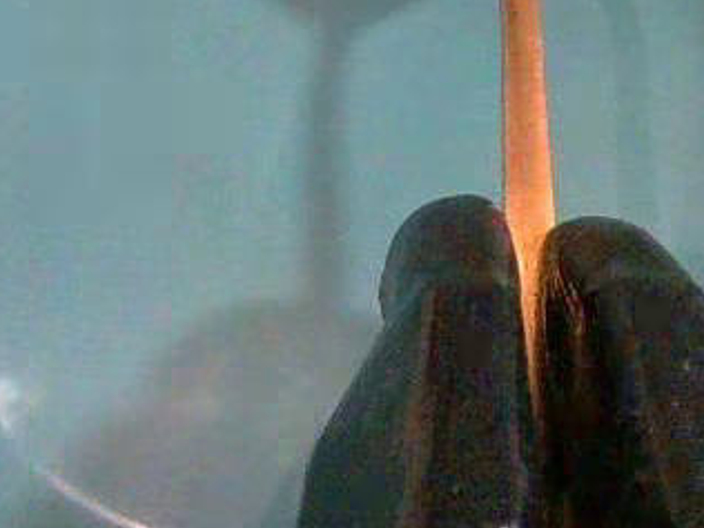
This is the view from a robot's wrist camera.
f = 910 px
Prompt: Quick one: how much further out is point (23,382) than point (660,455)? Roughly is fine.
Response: Depth difference is 3 inches.

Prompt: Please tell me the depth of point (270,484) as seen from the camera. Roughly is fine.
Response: About 5 inches from the camera.

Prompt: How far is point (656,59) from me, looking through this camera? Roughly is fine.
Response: The depth is 5 inches.

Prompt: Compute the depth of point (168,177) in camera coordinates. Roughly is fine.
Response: Estimated at 5 inches.

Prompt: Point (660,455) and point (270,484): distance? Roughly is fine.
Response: 3 inches or so.

